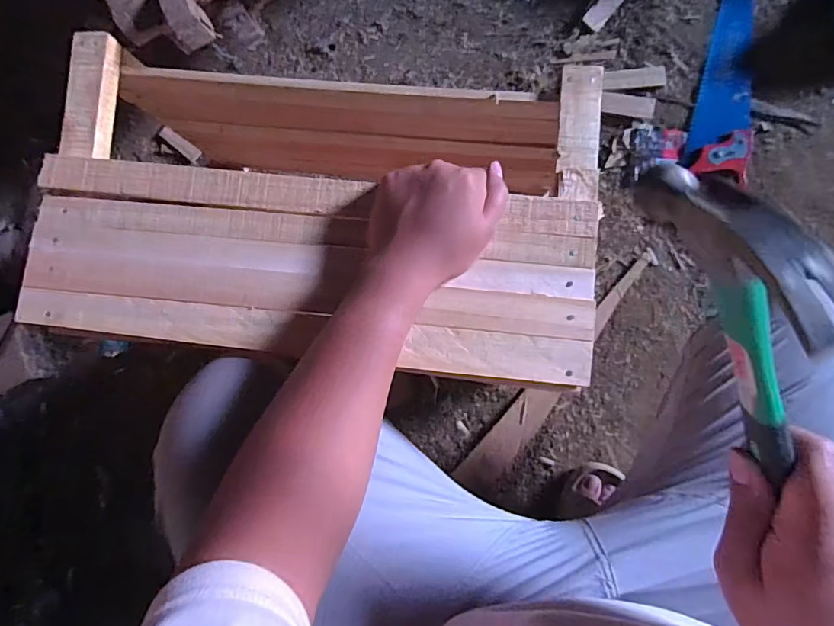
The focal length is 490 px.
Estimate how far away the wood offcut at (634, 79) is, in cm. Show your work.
Edges: (603, 81), (666, 76)
Physical size ~ 10.2 cm
Size in pixels = sqrt((666 - 603)**2 + (81 - 76)**2) = 63 px
Depth = focal length * physical size / size in pixels = 490 * 10.2 / 63 = 79.3 cm
